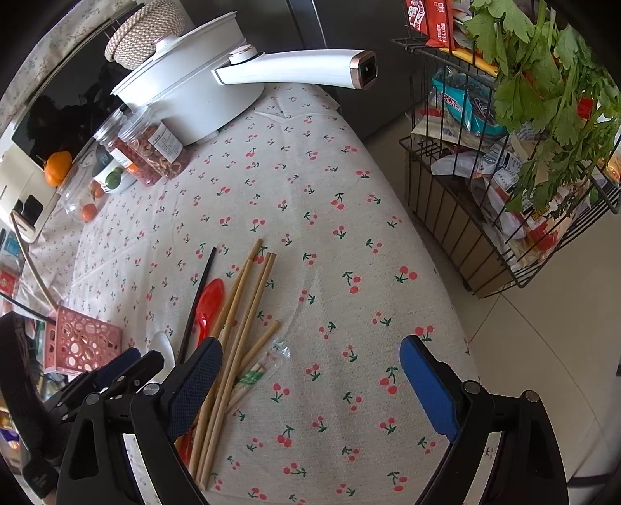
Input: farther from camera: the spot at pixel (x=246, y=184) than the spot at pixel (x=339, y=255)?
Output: yes
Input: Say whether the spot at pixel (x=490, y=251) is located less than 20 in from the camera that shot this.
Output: yes
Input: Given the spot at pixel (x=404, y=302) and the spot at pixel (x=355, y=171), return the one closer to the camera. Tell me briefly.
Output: Going with the spot at pixel (x=404, y=302).
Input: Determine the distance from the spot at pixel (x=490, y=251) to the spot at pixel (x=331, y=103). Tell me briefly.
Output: About 12.3 in apart.
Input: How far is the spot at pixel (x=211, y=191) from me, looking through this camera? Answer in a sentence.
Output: The spot at pixel (x=211, y=191) sits about 10.3 in away.
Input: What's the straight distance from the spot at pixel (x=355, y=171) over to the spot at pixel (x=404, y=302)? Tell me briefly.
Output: About 5.3 in, straight-line.
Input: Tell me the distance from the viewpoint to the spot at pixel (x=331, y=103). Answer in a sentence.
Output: The depth is 11.3 in.
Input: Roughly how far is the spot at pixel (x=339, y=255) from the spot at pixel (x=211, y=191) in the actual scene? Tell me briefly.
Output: 7.2 in
